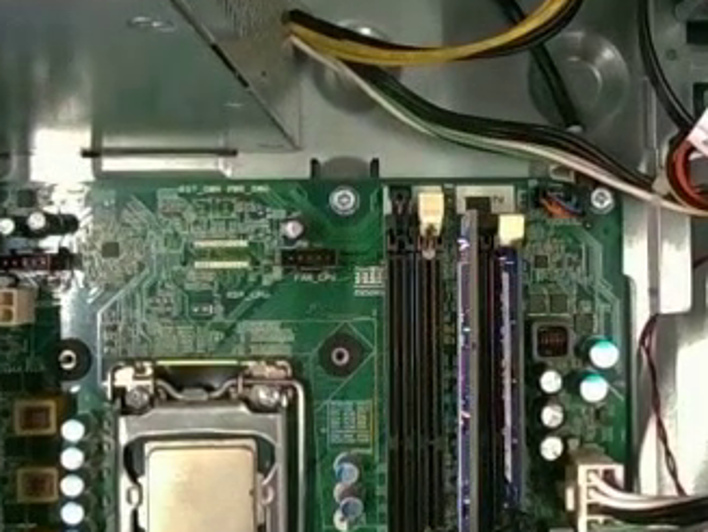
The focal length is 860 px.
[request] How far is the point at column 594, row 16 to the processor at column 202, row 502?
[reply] 0.180 m
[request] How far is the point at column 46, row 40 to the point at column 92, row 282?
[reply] 0.131 m
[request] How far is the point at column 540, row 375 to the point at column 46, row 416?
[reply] 0.134 m
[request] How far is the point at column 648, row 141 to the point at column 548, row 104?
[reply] 0.031 m
